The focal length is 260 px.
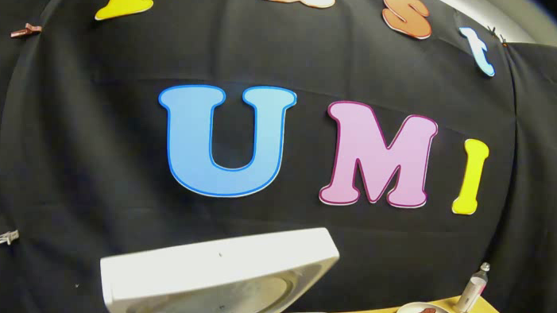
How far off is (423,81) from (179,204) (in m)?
0.790

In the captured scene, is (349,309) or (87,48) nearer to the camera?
(87,48)

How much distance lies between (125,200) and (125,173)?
3.05 inches

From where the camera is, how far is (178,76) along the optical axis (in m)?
0.552

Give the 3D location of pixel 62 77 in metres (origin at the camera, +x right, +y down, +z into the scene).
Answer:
(-0.556, -0.291, 0.476)

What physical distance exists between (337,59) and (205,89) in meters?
0.347

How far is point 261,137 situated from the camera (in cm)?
59.5

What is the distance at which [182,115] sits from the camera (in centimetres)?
55.8

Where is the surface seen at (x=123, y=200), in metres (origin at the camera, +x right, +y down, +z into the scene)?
(-0.380, 0.109, 0.534)

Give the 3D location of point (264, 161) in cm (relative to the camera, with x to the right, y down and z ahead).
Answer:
(-3.1, 1.3, 59.8)

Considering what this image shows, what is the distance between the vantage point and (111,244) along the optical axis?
0.524m

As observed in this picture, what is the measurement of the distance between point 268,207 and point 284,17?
0.572m

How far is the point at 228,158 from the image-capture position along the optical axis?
1.913ft

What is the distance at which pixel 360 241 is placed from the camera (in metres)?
0.646

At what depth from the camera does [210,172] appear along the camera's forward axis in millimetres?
574

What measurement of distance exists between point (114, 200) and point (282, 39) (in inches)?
24.64

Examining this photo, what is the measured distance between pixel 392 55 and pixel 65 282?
4.086 ft

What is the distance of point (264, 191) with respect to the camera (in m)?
0.600

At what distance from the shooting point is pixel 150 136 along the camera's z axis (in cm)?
54.6

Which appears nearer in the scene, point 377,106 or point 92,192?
point 92,192

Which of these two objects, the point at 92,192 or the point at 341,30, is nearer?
the point at 92,192
